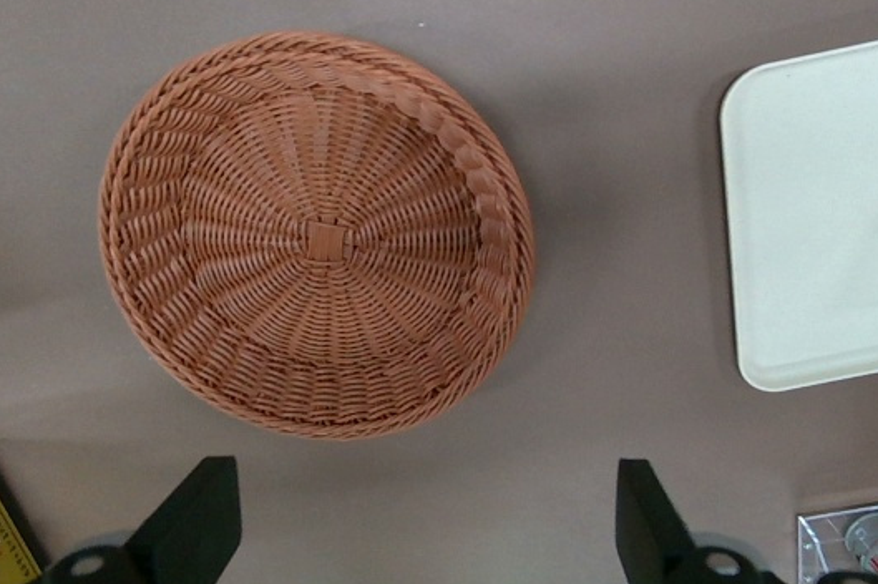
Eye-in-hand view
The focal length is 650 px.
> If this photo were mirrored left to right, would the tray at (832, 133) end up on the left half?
yes
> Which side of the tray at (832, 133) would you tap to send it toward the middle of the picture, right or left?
right
